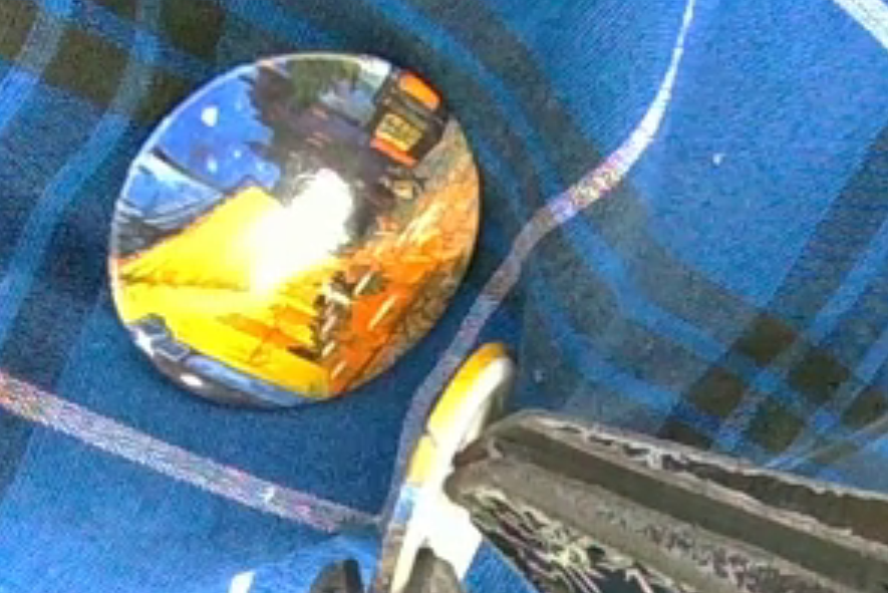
Question: At what distance from the camera does the brooch near 293,269 appear?
Options: 13.0 centimetres | 21.1 centimetres
Answer: 13.0 centimetres

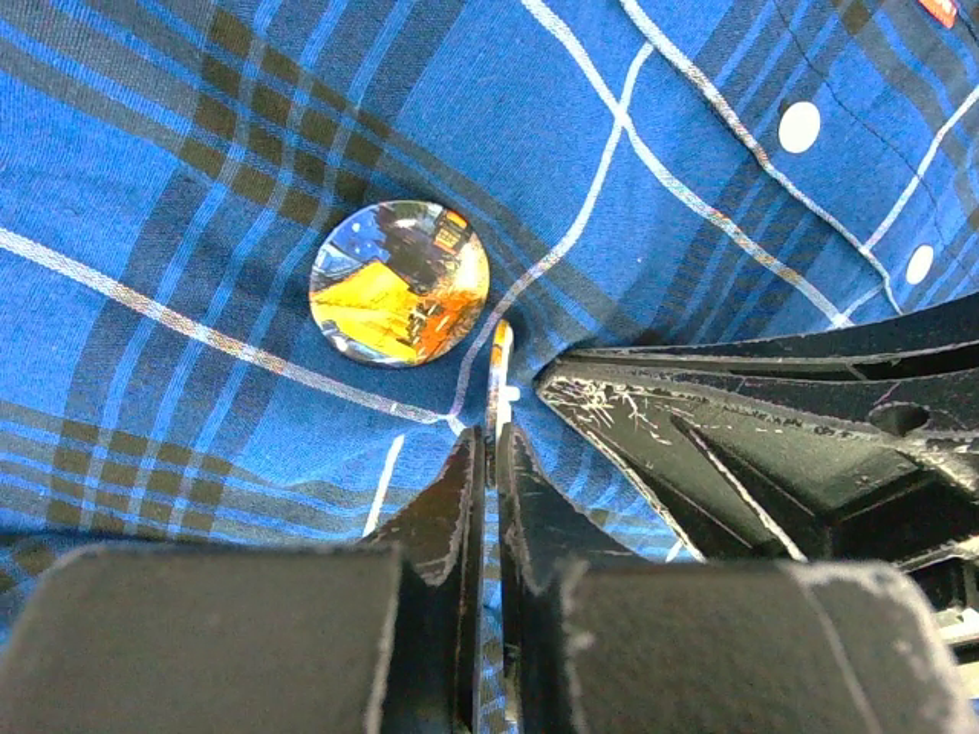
Question: At what distance from the camera does the brooch near 400,282 appear?
Options: 29.8 centimetres | 14.0 centimetres | 43.3 centimetres | 20.4 centimetres
Answer: 14.0 centimetres

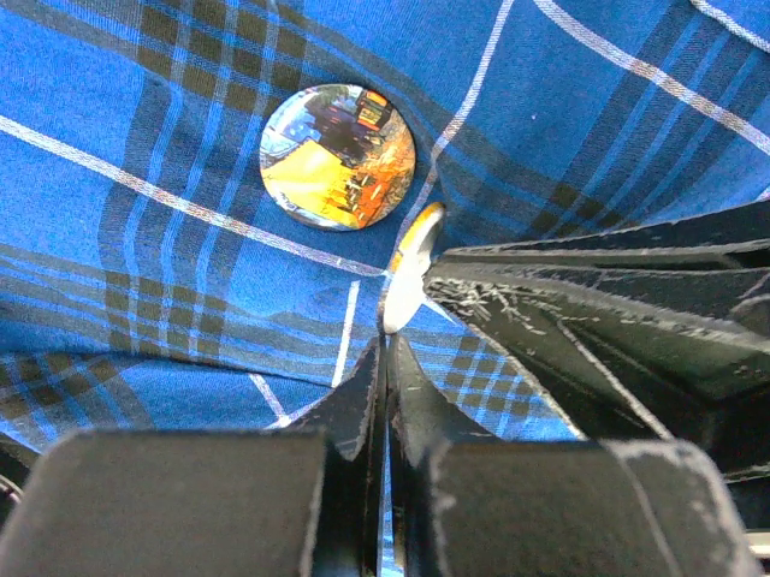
Question: At what distance from the camera does the round shiny brooch near 337,156 appear?
Options: 45.4 centimetres | 13.1 centimetres | 24.4 centimetres | 84.5 centimetres
Answer: 13.1 centimetres

